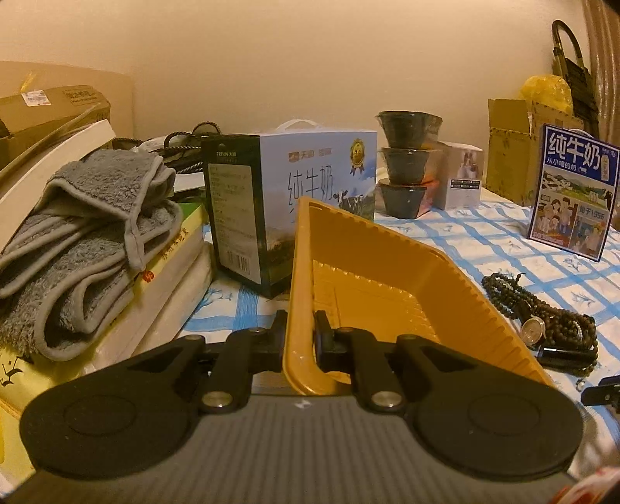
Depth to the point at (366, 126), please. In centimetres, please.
About 120.3 cm.
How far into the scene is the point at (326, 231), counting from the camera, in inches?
About 13.0 in from the camera.
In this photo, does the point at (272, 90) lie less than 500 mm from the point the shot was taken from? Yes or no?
No.
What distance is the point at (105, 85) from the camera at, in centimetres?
The point at (105, 85) sits about 83.0 cm away.
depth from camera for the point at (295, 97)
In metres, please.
The depth is 1.135 m.
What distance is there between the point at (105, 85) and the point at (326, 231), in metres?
Around 1.147 m.
